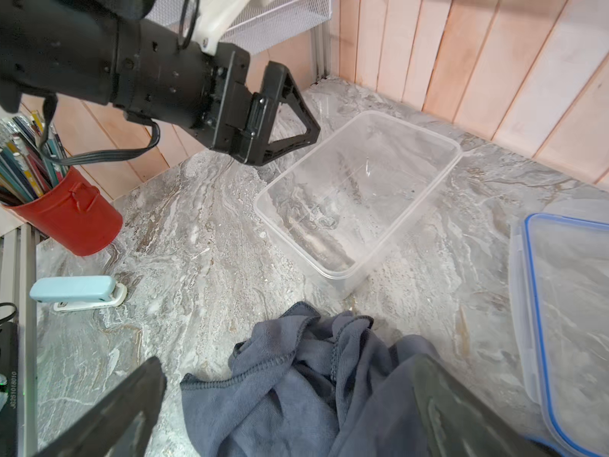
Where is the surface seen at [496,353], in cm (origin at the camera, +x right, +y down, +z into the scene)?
(18.9, 11.6, 26.6)

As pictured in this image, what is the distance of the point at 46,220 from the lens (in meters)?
0.333

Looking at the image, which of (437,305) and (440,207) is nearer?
(437,305)

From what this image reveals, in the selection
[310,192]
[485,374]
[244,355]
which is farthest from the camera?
[310,192]

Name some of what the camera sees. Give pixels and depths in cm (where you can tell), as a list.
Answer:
- blue-rimmed clear lid (593,316)
- pale blue stapler (74,289): 31.6 cm
- crumpled grey cloth (296,395): 21.8 cm

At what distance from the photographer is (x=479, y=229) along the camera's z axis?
346 millimetres

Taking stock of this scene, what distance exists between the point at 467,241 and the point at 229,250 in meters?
0.321

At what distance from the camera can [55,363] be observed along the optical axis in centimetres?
30.6

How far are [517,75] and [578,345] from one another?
1.176 ft

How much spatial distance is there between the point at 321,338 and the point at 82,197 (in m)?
0.385

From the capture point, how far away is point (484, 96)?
45.2 centimetres

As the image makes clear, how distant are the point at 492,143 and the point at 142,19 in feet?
1.638

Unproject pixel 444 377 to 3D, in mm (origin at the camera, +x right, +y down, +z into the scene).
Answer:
(42, 42, 80)

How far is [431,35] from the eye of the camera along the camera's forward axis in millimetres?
461

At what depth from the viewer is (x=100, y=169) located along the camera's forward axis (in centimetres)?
49.5

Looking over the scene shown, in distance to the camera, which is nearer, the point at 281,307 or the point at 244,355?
the point at 244,355

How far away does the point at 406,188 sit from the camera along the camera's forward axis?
0.399 meters

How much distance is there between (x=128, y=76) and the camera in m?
0.141
